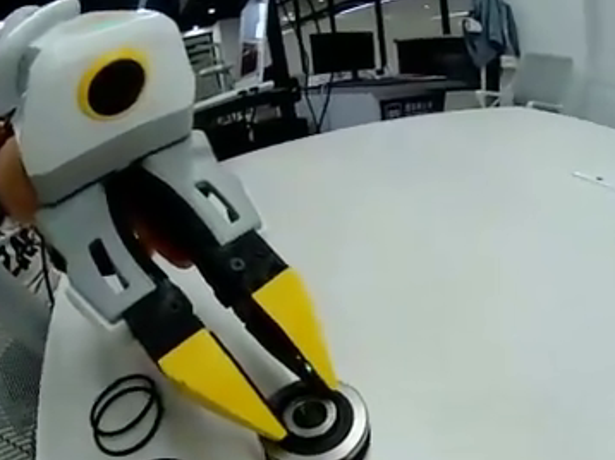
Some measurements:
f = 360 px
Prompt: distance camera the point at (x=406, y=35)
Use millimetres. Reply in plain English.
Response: The estimated depth of the point at (x=406, y=35) from the camera is 3462 mm.

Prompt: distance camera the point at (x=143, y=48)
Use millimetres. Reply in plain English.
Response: The estimated depth of the point at (x=143, y=48) from the camera is 108 mm.

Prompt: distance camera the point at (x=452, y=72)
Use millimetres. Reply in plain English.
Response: The estimated depth of the point at (x=452, y=72) from the camera is 2319 mm.

